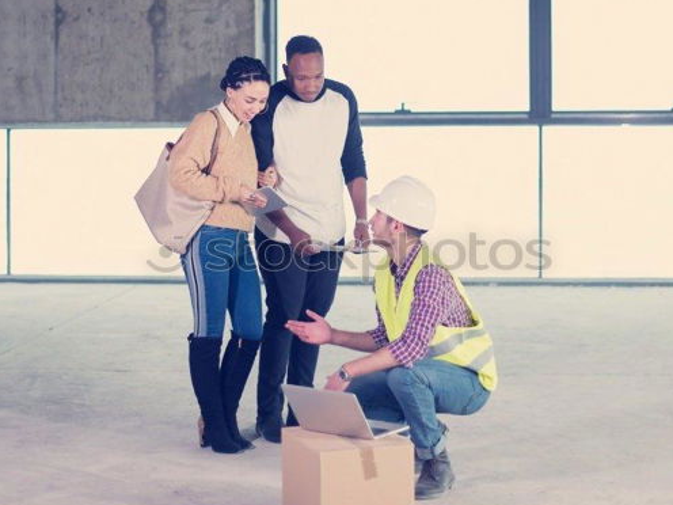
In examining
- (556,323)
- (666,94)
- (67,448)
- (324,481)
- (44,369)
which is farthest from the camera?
(666,94)

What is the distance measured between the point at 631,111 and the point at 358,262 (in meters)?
2.49

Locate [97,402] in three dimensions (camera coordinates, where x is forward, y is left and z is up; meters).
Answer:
(6.62, 1.05, -0.66)

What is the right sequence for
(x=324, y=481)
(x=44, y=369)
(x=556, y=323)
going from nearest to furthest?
(x=324, y=481) < (x=44, y=369) < (x=556, y=323)

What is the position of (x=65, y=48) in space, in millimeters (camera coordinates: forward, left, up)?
(12102, 2165, 1633)

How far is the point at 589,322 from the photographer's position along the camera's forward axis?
951 cm

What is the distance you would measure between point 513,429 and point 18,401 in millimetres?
2202

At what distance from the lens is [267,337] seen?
579 cm

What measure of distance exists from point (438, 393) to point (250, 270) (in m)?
1.08

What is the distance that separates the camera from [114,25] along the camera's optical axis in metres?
12.0

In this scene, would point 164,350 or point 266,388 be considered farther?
point 164,350

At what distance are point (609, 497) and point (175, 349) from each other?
3926 millimetres

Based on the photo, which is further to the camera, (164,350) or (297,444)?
(164,350)

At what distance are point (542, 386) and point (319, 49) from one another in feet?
7.17

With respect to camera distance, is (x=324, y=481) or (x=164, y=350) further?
(x=164, y=350)

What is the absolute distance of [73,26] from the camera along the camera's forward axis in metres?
12.1

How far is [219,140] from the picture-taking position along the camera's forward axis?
18.0 ft

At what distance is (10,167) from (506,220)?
13.4 feet

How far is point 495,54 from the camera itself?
1206cm

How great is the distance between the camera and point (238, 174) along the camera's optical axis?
556 centimetres

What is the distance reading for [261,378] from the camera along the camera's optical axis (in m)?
5.81

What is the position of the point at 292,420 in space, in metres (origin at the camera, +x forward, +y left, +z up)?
(5.72, 0.17, -0.63)

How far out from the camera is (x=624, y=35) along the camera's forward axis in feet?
39.2
